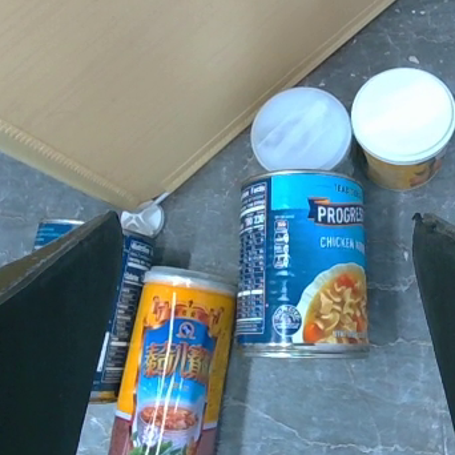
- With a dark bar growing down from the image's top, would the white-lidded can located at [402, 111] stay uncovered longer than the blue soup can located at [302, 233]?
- no
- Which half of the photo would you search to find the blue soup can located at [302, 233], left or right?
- right
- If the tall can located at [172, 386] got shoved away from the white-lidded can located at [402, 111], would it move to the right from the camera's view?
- no
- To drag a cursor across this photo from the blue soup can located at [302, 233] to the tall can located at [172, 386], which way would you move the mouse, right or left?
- left
